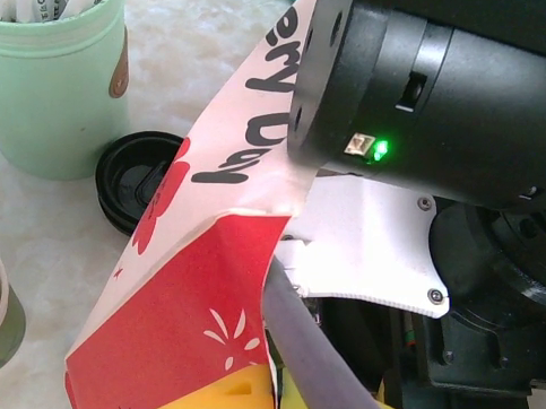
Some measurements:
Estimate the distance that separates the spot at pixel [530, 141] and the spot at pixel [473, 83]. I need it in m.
0.020

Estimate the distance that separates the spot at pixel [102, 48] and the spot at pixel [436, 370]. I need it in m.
0.251

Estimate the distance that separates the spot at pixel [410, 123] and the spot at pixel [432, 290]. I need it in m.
0.093

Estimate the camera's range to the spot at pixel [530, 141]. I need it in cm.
9.2

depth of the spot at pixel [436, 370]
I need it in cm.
15.7

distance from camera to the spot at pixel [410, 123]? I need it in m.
0.091

